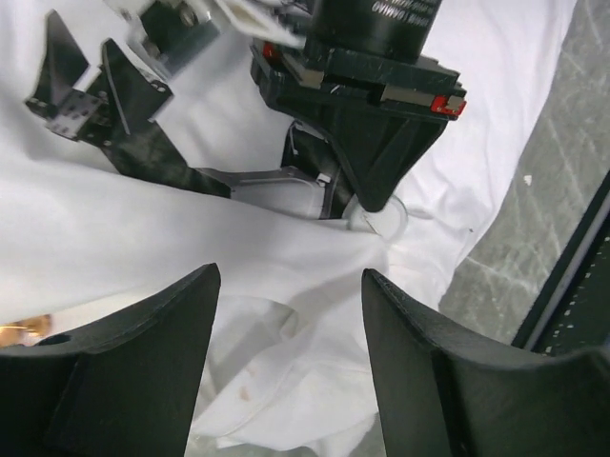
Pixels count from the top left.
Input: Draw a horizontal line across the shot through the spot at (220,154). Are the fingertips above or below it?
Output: below
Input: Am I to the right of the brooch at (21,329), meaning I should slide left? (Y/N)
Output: Y
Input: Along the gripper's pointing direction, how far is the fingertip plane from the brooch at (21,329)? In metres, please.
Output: ~0.005 m
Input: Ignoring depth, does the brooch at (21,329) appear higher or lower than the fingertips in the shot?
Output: lower
